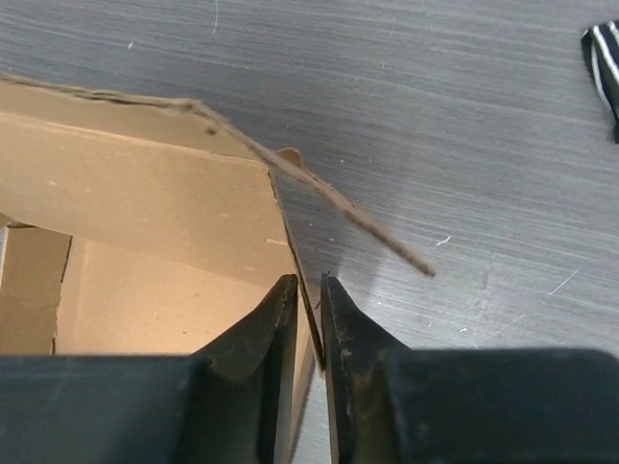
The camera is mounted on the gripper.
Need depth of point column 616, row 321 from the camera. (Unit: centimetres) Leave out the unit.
29.9
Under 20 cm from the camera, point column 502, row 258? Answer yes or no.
no
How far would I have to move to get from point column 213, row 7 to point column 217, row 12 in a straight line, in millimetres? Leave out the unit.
5
